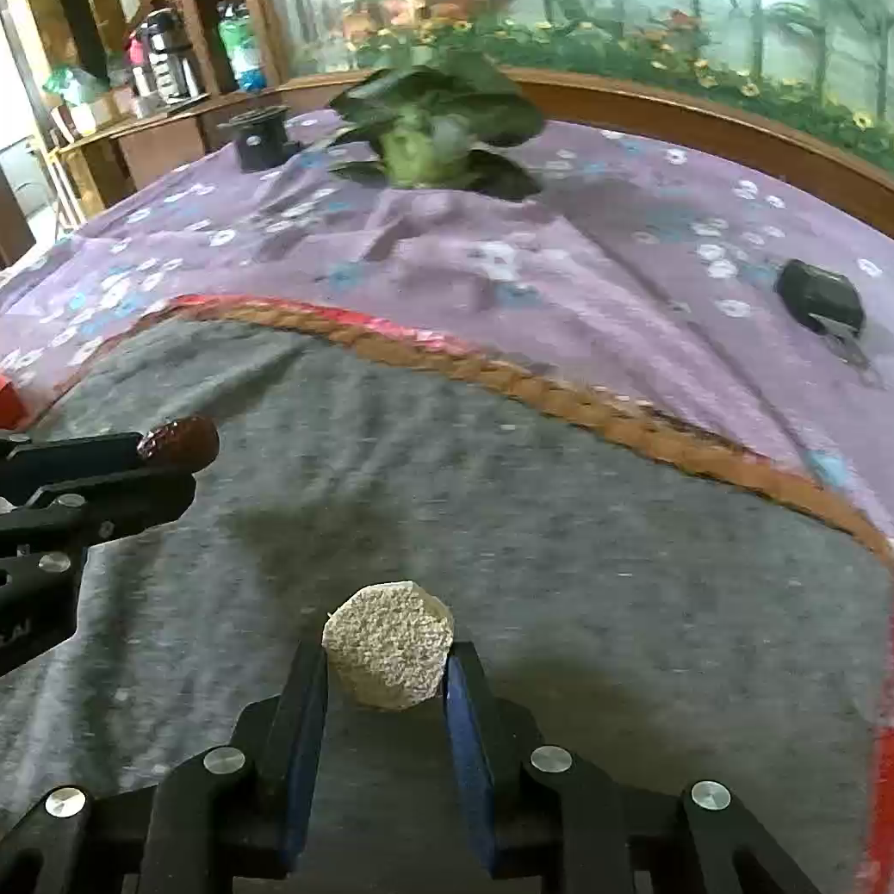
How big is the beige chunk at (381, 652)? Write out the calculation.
Physical size: about 2.9 cm
Edges: (343, 681), (446, 606)
Size in pixels = sqrt((446 - 343)^2 + (681 - 606)^2) = 127 px
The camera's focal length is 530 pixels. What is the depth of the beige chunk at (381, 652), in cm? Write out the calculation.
Distance from the camera = focal length * physical size / size in pixels = 530 * 2.9 / 127 = 12.1 cm
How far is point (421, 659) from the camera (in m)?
0.12
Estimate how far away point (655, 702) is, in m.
0.12
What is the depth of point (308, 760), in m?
0.09
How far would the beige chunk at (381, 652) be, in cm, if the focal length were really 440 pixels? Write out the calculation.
Distance from the camera = focal length * physical size / size in pixels = 440 * 2.9 / 127 = 10.0 cm
